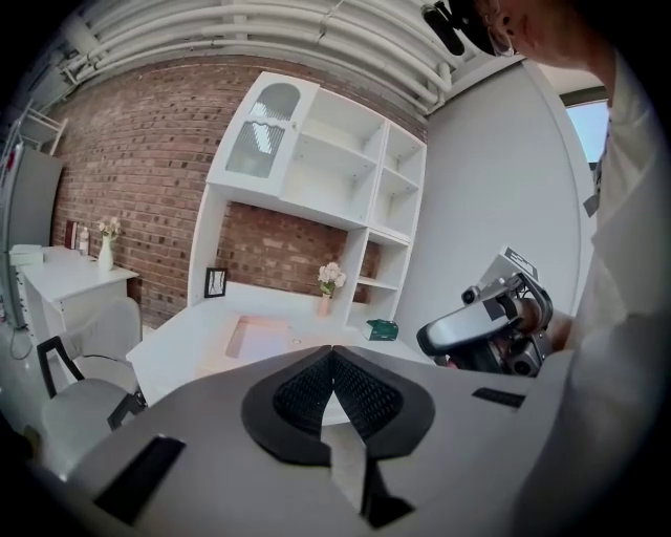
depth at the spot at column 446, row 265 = 36.0in
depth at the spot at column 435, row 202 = 40.8in
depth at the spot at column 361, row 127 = 29.8in
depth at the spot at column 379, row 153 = 26.8in
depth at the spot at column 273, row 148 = 20.6in
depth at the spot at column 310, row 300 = 35.8in
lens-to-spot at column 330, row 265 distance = 31.9in
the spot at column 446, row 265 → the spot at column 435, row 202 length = 19.7in
